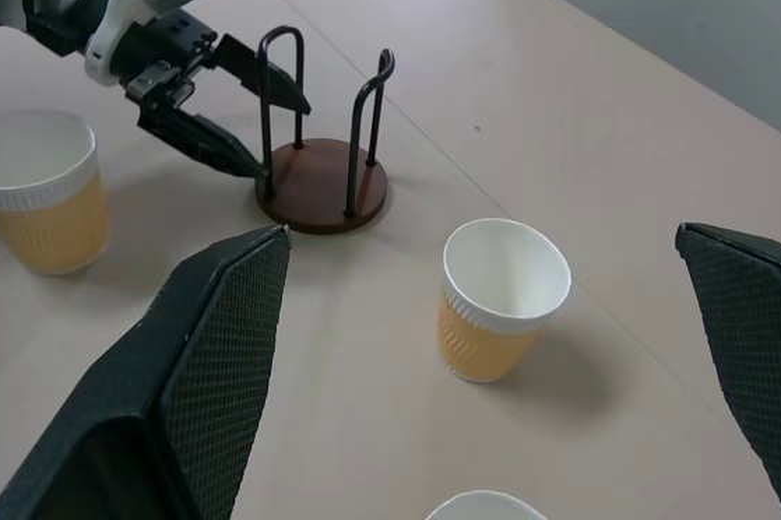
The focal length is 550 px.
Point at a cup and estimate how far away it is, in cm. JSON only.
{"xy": [509, 278], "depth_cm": 33.0}
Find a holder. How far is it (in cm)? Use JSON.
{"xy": [303, 192], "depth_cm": 42.4}
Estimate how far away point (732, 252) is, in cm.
8.6
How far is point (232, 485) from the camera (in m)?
0.07
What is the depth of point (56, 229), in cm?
31.4
